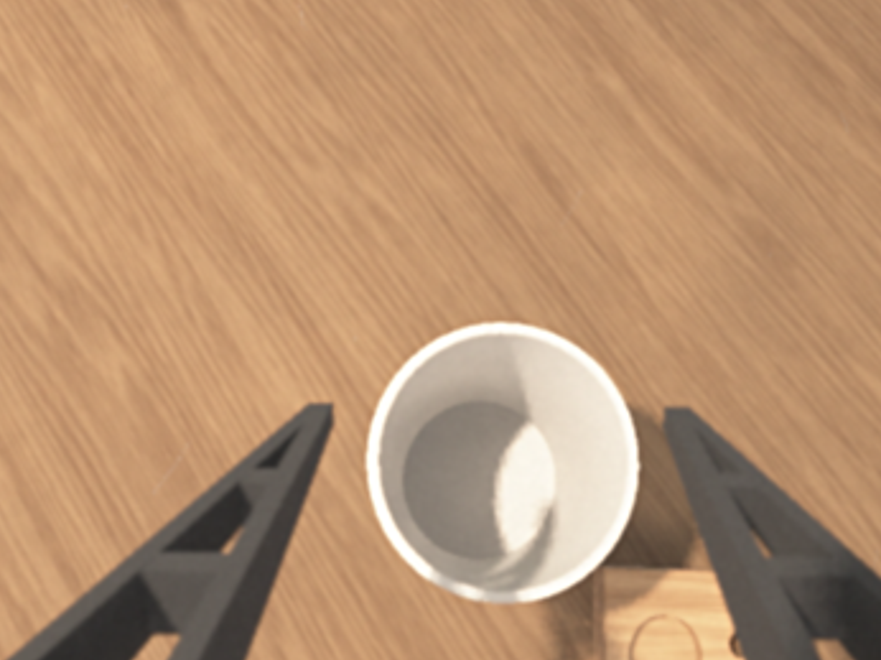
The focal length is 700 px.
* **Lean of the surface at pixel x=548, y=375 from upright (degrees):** 4
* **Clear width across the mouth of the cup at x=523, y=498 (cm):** 6
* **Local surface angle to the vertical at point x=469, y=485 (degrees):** 90
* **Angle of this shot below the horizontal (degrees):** 74
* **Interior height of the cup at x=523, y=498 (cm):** 7
